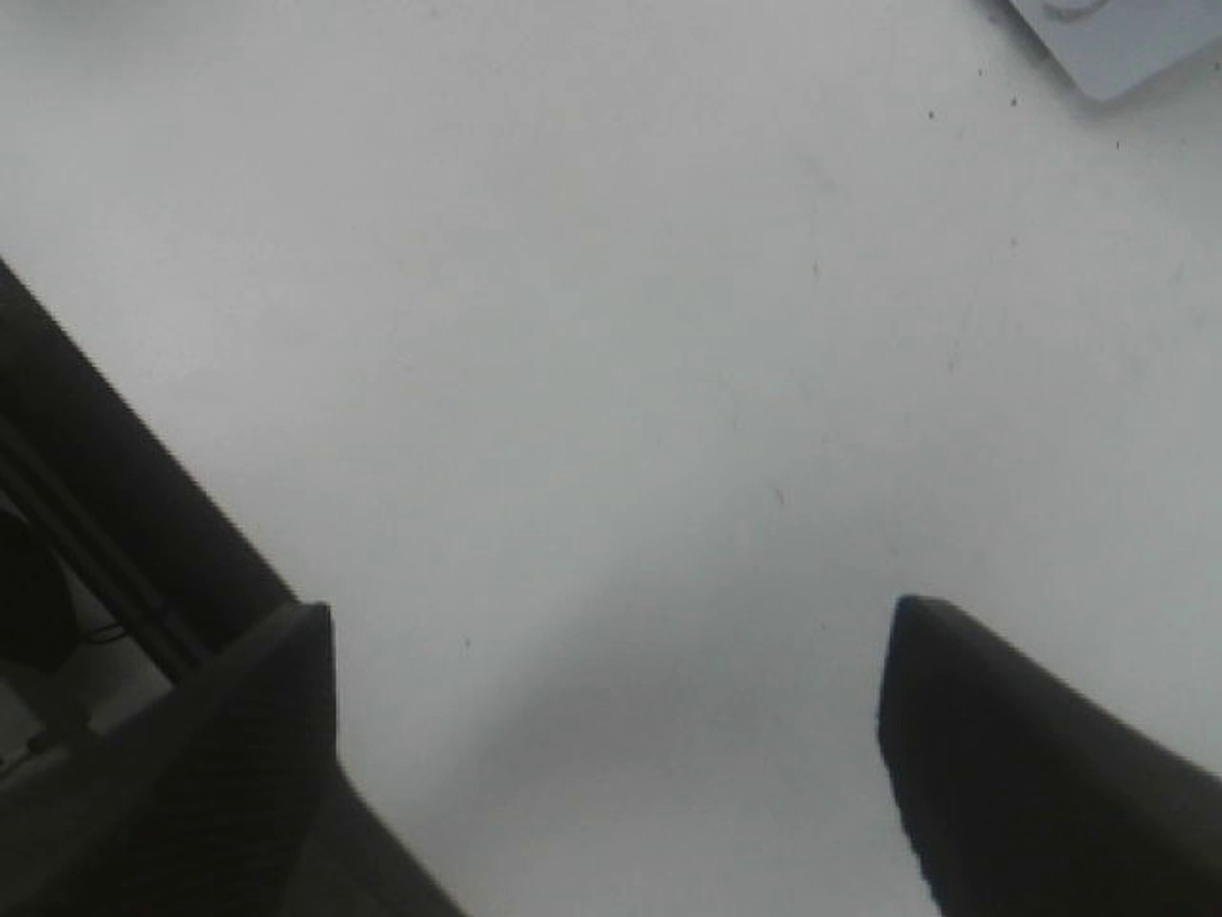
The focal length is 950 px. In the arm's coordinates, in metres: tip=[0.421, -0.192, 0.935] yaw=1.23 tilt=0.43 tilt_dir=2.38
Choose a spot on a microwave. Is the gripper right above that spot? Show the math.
Microwave: at (1125, 39)
Where the gripper would land: (488, 530)
Error right in the image: about 0.200 m
Error up in the image: about 0.160 m
Image right, in the arm's axes = (cos(yaw), sin(yaw)) = (cos(1.23), sin(1.23)) = (0.334, 0.942)
Image up, in the arm's axes = (-sin(yaw), cos(yaw)) = (-0.942, 0.334)
Move = error right * image right + error up * image up = 0.200 * (0.334, 0.942) + 0.160 * (-0.942, 0.334) = (-0.084, 0.242) m
Goal = tip + move = (0.421, -0.192) + (-0.084, 0.242) = (0.337, 0.050) m
Distance to move = sqrt((-0.084)^2 + 0.242^2) = 0.256 m
Lined up (within 0.02 m)? 0.256 >= 0.02, so no
